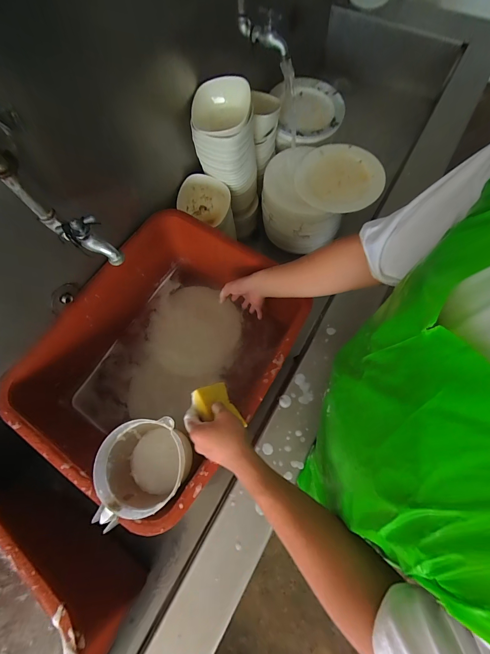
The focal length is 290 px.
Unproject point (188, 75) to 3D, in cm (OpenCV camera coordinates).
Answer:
(-12.2, -54.5, 64.0)

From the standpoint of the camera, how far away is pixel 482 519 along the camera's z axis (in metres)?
0.157

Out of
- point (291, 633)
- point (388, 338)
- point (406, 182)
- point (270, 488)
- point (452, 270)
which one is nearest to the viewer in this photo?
point (452, 270)

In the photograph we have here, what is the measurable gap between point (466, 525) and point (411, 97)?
1.421m

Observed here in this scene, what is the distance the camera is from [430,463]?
0.195 m

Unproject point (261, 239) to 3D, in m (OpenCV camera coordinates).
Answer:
(0.054, -0.282, 0.950)

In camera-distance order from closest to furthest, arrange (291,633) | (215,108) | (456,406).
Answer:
1. (456,406)
2. (215,108)
3. (291,633)

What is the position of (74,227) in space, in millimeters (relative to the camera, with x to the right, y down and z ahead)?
(-237, -138, 410)

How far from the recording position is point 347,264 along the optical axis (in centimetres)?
47.0

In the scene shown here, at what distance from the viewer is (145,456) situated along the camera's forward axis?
1.928 ft

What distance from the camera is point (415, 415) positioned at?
0.217 metres

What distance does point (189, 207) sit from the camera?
802 mm

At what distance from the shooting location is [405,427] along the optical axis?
0.730ft

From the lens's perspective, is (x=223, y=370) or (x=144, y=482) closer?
(x=144, y=482)

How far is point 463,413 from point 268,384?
385 mm

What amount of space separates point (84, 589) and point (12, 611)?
10.8 cm

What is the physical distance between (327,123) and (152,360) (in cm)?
84.9

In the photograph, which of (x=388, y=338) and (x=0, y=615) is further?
(x=0, y=615)

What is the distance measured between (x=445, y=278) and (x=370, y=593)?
12.82 inches

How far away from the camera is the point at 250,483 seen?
0.395m

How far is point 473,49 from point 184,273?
1155 millimetres

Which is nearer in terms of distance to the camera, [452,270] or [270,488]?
[452,270]

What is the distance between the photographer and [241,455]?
418 millimetres
